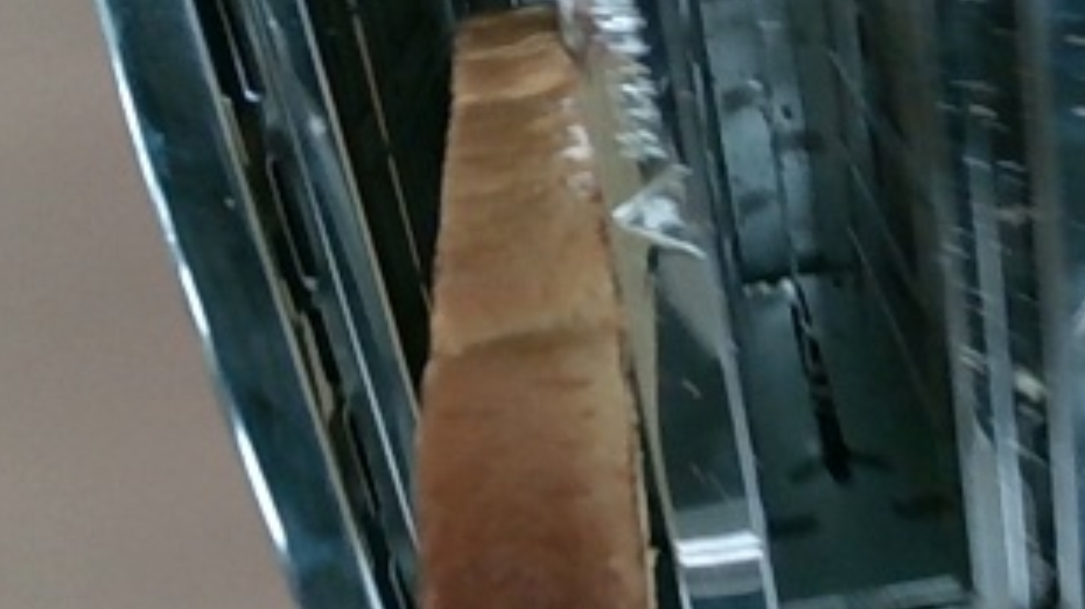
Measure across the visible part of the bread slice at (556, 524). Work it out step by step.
True size: about 1.9 cm
Edges: (418, 537), (645, 517)
Size in pixels = sqrt((645 - 418)^2 + (537 - 517)^2) = 228 px
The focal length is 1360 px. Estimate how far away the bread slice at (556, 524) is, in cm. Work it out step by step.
Depth = focal length * true size / size in pixels = 1360 * 1.9 / 228 = 11.3 cm
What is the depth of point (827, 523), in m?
0.240
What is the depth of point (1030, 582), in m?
0.239
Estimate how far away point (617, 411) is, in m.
0.115
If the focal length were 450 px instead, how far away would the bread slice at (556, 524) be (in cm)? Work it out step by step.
Depth = focal length * true size / size in pixels = 450 * 1.9 / 228 = 3.8 cm
